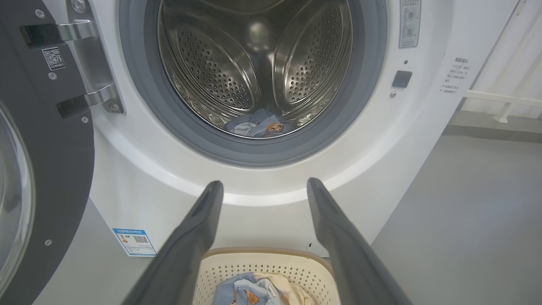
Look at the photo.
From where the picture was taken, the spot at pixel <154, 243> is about 44.5 cm away.
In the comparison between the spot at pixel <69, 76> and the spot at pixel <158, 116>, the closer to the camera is the spot at pixel <69, 76>.
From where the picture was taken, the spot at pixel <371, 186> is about 37.7 cm away.
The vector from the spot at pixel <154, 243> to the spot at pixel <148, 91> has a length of 33.3 cm.
